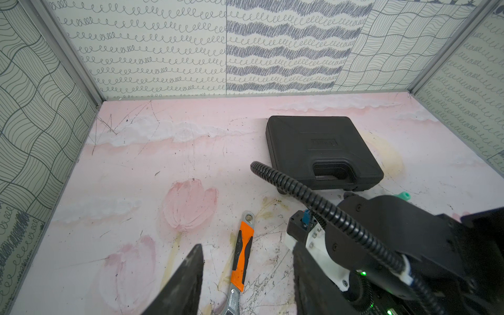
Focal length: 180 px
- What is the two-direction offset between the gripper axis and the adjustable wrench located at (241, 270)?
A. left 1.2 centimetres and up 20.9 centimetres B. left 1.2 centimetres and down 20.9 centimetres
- B. left 1.2 centimetres and down 20.9 centimetres
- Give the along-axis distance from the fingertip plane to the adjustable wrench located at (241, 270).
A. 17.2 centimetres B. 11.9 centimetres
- B. 11.9 centimetres
